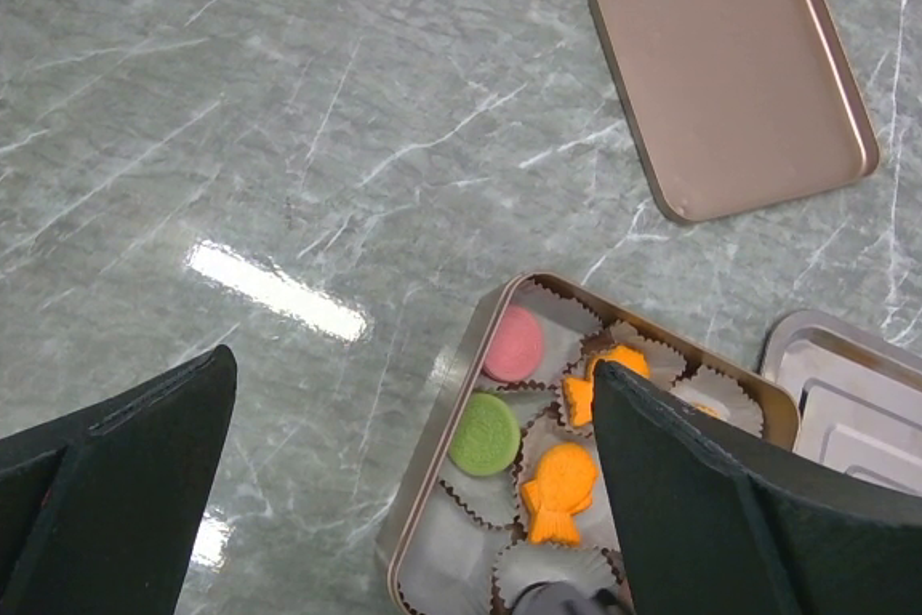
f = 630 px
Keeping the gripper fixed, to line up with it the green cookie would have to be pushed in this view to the left.
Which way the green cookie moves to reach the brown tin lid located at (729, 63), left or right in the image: right.
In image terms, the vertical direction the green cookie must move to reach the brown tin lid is up.
